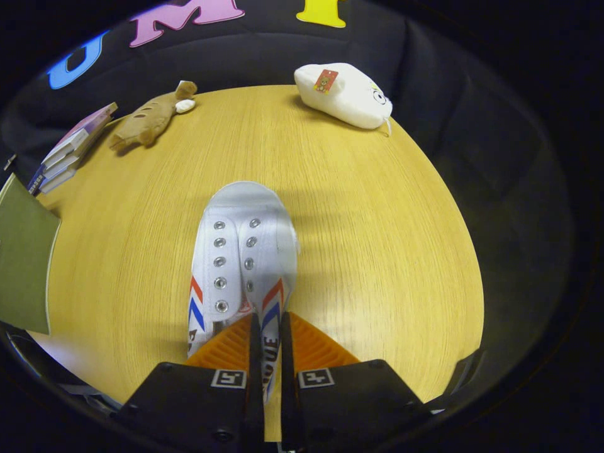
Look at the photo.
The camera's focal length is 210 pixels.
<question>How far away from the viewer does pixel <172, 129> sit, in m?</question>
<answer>About 0.31m.</answer>
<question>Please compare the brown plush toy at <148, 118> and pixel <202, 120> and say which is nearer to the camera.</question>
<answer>The closer one is the brown plush toy at <148, 118>.</answer>
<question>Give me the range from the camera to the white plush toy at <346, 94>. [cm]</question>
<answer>Depth: 25cm.</answer>
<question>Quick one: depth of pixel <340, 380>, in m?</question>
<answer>About 0.06m.</answer>
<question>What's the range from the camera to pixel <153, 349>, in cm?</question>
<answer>It's about 13cm away.</answer>
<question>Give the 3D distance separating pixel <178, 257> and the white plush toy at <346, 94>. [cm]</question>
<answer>Approximately 35cm.</answer>
